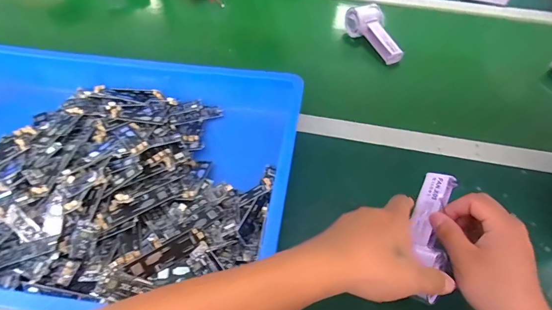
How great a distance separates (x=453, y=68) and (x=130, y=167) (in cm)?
97.8

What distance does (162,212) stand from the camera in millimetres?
408

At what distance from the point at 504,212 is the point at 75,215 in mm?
477

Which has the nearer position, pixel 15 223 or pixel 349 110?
pixel 15 223

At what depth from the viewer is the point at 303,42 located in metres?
1.08

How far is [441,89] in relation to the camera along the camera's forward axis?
3.620 feet

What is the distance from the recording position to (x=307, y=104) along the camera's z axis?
4.218 ft

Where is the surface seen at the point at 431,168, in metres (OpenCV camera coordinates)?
(0.241, 0.021, 0.498)

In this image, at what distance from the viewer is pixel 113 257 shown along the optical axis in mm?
370

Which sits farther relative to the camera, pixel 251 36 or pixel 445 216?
pixel 251 36

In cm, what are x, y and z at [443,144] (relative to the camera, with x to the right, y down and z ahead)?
(27.2, -1.8, 52.2)

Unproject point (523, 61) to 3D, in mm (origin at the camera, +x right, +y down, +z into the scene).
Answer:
(637, -243, 823)

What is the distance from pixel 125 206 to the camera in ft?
1.33

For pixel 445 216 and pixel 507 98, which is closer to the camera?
pixel 445 216

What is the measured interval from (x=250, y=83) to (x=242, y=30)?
74.2cm

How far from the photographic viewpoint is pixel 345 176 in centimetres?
53.9

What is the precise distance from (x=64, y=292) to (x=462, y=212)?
0.44m

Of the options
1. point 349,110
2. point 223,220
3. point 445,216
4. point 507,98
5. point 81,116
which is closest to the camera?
point 445,216

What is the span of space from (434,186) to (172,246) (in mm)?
315

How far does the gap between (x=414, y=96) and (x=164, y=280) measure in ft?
3.63

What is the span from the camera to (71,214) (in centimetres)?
40.8

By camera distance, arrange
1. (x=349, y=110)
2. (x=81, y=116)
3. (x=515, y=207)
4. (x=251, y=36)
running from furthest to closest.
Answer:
(x=349, y=110) → (x=251, y=36) → (x=81, y=116) → (x=515, y=207)

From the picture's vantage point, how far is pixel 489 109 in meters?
1.04
